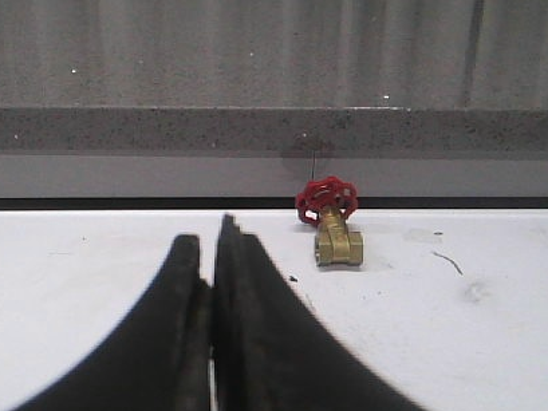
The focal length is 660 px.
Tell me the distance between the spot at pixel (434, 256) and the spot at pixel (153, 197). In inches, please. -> 9.6 in.
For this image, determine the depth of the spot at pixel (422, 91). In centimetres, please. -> 61.1 cm.
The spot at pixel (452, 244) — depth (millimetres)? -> 553 mm.
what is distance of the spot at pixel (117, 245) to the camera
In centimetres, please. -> 52.1 cm.
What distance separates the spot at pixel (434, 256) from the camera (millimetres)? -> 534 mm.
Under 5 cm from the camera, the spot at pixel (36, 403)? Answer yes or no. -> No.
